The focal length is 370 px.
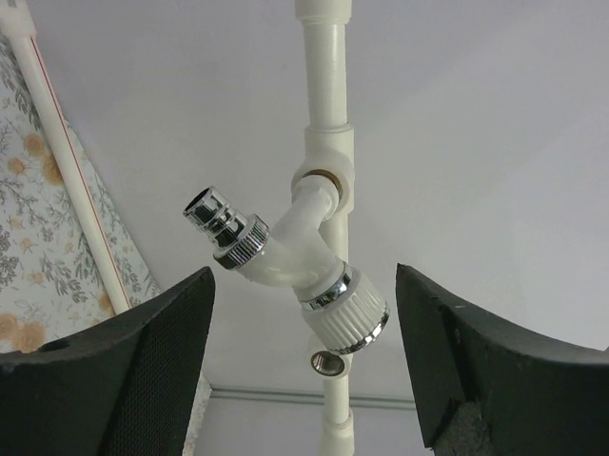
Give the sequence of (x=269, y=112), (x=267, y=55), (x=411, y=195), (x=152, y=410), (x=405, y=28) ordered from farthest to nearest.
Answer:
(x=411, y=195), (x=269, y=112), (x=267, y=55), (x=405, y=28), (x=152, y=410)

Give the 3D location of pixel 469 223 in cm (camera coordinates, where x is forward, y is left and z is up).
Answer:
(58.6, -25.1, 0.8)

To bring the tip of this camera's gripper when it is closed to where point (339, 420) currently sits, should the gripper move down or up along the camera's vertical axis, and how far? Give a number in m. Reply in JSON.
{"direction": "down", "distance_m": 0.177}

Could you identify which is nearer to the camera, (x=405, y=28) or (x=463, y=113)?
(x=405, y=28)

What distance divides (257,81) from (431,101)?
0.22 metres

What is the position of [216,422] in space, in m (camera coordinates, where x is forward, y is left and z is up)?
(1.019, 0.258, -0.533)

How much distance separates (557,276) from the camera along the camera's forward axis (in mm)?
646

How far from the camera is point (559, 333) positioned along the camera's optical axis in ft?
2.48

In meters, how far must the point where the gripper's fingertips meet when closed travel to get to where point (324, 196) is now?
0.07

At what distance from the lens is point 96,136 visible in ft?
1.77

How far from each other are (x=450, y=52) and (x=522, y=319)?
0.56 meters

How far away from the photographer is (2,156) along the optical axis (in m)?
0.42

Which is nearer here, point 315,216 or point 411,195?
point 315,216

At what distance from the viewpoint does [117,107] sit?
50.6 cm

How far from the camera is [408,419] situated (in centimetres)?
99.0

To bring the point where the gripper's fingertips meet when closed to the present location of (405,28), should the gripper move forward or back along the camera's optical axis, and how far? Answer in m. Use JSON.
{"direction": "forward", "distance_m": 0.259}

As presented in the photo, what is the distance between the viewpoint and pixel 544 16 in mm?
390

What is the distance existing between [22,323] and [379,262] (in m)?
0.52

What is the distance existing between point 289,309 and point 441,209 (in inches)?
15.05

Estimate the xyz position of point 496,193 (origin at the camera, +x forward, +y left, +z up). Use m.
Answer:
(0.543, -0.273, 0.052)

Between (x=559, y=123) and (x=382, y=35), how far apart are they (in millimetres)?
255

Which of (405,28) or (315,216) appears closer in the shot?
(315,216)

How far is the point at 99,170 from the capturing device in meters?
0.58

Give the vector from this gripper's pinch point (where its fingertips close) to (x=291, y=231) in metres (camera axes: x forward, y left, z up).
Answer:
(0.041, 0.007, 0.018)

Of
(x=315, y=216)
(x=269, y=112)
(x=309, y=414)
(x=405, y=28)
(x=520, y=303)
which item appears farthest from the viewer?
(x=309, y=414)

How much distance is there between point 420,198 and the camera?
56.1 centimetres

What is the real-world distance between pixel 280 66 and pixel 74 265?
40.2 cm
